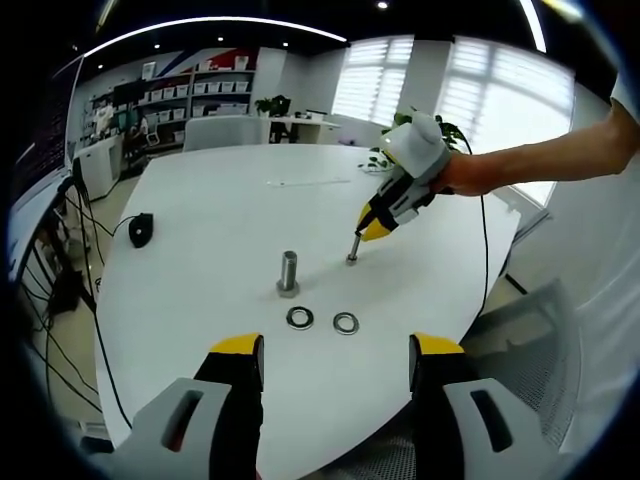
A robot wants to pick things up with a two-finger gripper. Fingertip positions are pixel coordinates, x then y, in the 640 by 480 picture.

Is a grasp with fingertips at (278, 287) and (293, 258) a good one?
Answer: Yes

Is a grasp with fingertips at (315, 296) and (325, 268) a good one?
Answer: No

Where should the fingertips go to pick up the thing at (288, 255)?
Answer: [[267, 264], [311, 280]]

